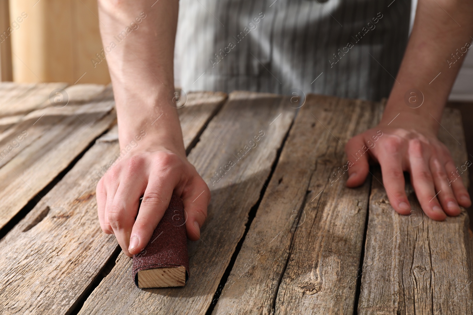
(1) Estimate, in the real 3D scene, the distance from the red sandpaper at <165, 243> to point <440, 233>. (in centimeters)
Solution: 25.7 centimeters
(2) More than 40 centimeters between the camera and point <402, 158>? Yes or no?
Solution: yes
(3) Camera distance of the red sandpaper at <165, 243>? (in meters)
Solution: 0.498 meters
